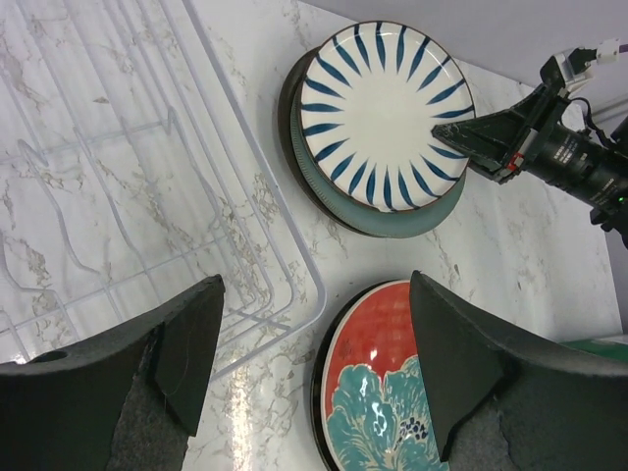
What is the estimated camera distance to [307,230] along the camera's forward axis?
1.311ft

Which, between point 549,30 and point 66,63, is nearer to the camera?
point 66,63

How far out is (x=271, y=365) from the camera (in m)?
0.356

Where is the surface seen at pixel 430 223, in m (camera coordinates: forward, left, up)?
(0.428, -0.123, 0.015)

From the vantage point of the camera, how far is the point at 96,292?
0.973ft

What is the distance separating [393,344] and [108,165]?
0.317m

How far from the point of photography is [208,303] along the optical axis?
0.128 metres

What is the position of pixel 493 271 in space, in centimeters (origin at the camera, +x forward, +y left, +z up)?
(53.0, -24.0, -4.8)

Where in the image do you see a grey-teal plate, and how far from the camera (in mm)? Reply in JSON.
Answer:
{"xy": [392, 223], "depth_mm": 407}

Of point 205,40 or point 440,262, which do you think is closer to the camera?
point 205,40

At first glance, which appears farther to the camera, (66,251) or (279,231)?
(279,231)

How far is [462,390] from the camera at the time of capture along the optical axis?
9.3 centimetres

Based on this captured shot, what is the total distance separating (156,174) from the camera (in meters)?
0.336

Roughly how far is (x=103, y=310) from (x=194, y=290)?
0.729 feet

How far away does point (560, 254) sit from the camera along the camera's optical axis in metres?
0.619

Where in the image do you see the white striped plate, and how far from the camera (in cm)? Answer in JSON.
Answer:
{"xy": [382, 112], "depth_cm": 41.7}

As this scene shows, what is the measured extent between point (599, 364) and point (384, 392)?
34.8 centimetres

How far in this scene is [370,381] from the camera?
14.91 inches

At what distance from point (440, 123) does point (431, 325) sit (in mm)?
361

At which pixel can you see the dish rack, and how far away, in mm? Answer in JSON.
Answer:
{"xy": [119, 197], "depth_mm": 318}
